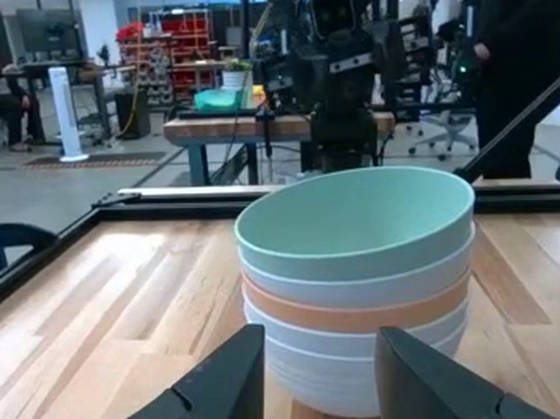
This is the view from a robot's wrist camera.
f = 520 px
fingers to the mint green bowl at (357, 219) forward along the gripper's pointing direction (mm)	287
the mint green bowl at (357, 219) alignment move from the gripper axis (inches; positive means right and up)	(+1.8, -1.9)
